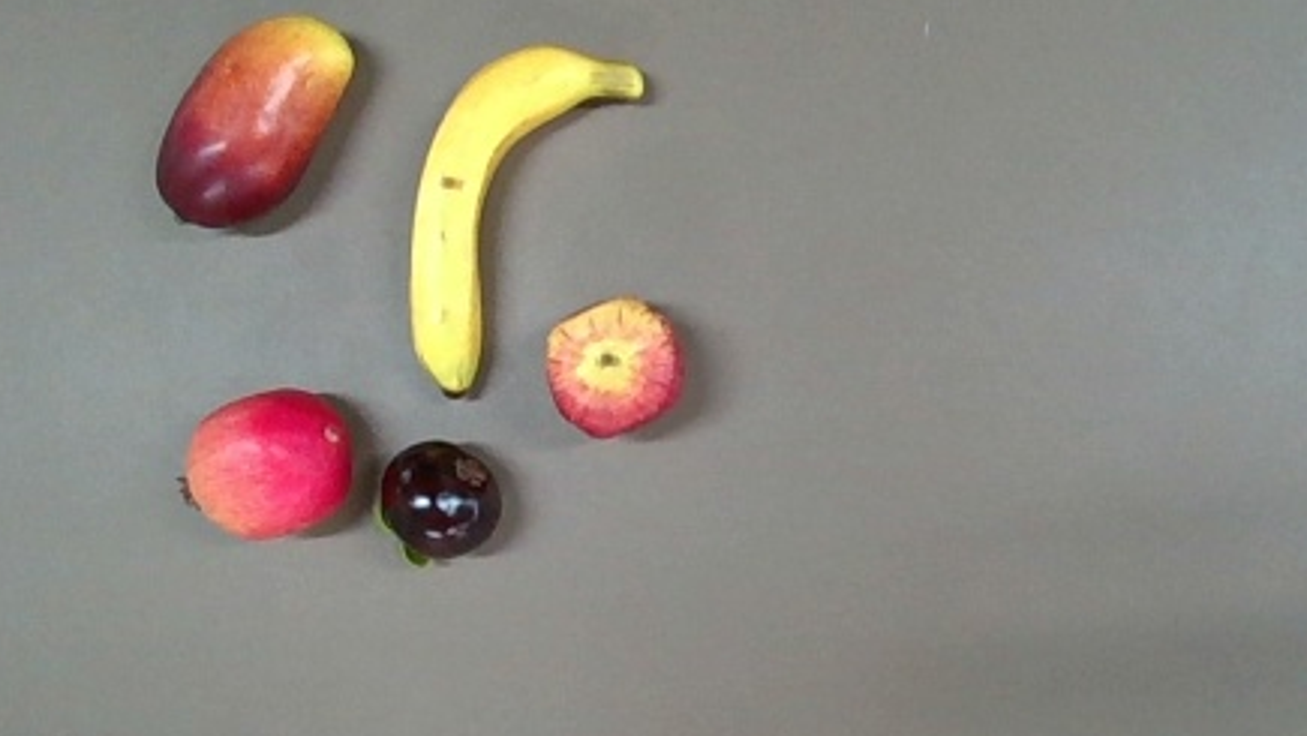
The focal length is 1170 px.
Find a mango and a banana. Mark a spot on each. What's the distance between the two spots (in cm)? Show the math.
Mango: pixel (250, 121), depth ~ 56.4 cm
Banana: pixel (524, 91), depth ~ 57.8 cm
Offset in the image plane ~ 13.2 cm
Depth offset = 57.8 - 56.4 = 1.4 cm
Total distance = sqrt(offset in the image plane**2 + depth offset**2) = sqrt(13.2**2 + 1.4**2) = 13.3 cm
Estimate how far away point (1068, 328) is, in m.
0.615
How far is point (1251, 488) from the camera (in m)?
0.617
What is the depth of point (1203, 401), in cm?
61.5
